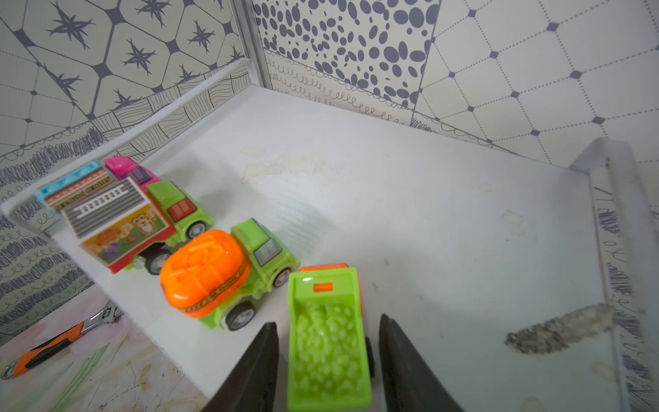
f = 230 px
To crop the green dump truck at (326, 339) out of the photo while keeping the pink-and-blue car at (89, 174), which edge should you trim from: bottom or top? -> bottom
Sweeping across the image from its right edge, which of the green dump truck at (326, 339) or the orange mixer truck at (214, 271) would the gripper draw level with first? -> the green dump truck
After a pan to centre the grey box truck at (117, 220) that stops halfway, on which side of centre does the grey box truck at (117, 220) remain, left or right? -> left
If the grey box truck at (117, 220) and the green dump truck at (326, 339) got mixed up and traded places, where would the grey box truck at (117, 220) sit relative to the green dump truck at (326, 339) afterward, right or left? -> right
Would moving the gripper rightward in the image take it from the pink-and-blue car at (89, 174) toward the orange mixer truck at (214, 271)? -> yes
